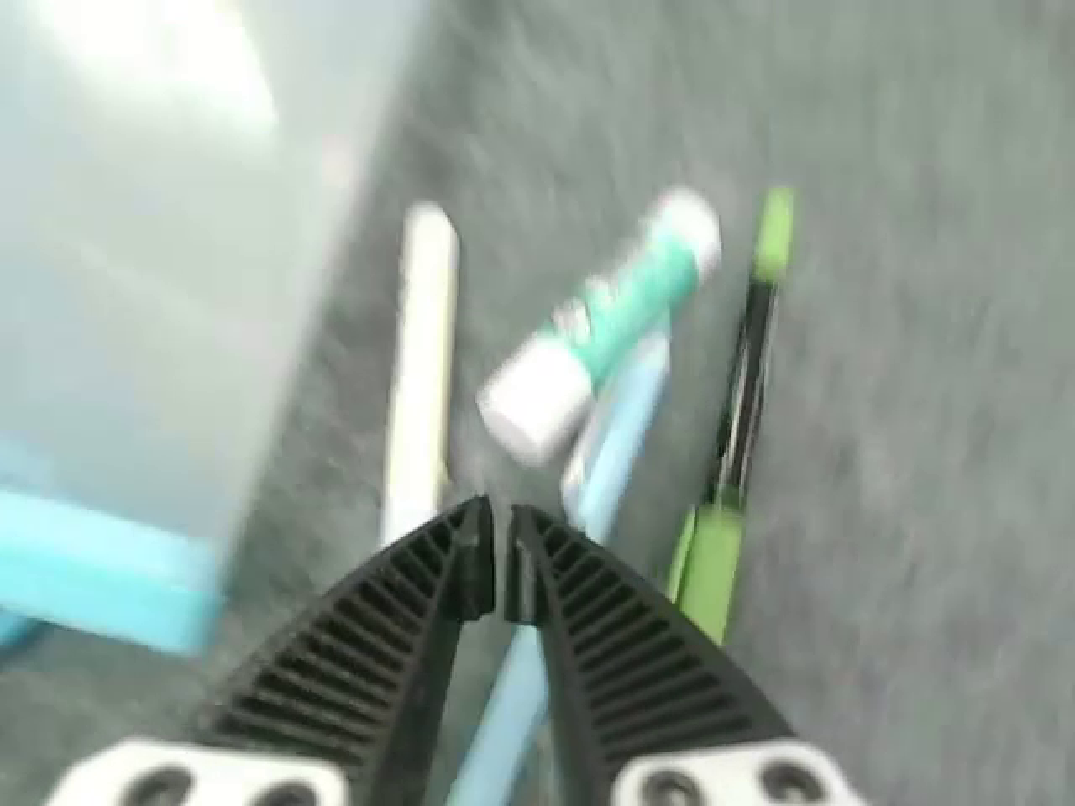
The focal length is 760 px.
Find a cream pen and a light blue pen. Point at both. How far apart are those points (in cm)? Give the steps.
Cream pen: at (420, 361), depth: about 17.8 cm
Light blue pen: at (613, 440), depth: about 19.4 cm
Gap across the image: about 5.1 cm
Depth gap = 19.4 - 17.8 = 1.6 cm
Straight-line distance = sqrt(gap across the image^2 + depth gap^2) = sqrt(5.1^2 + 1.6^2) = 5.3 cm
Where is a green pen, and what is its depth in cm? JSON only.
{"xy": [746, 371], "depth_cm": 21.4}
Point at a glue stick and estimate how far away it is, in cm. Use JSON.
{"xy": [607, 318], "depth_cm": 18.8}
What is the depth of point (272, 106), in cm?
18.9
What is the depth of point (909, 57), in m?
0.273
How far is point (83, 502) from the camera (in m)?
0.157
